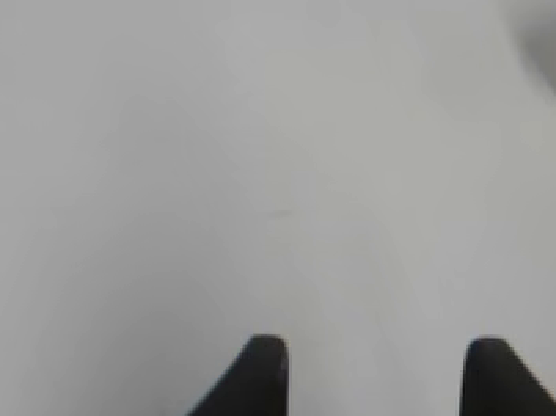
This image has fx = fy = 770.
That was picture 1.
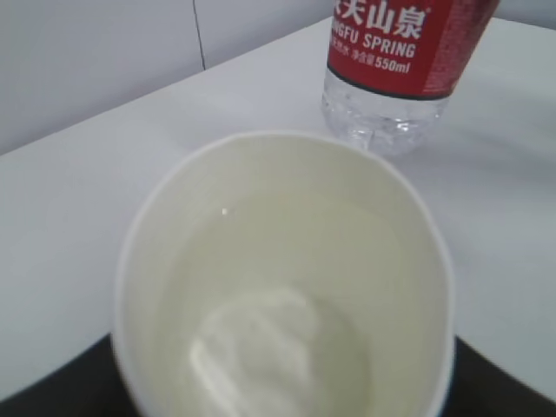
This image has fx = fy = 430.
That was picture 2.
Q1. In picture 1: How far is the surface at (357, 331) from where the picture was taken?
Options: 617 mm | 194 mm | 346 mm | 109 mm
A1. 346 mm

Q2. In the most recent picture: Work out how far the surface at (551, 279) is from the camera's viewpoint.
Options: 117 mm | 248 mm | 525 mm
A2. 248 mm

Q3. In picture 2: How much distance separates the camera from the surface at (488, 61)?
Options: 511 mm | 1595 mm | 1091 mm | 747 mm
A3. 511 mm

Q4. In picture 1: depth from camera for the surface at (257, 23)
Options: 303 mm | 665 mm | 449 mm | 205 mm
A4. 449 mm

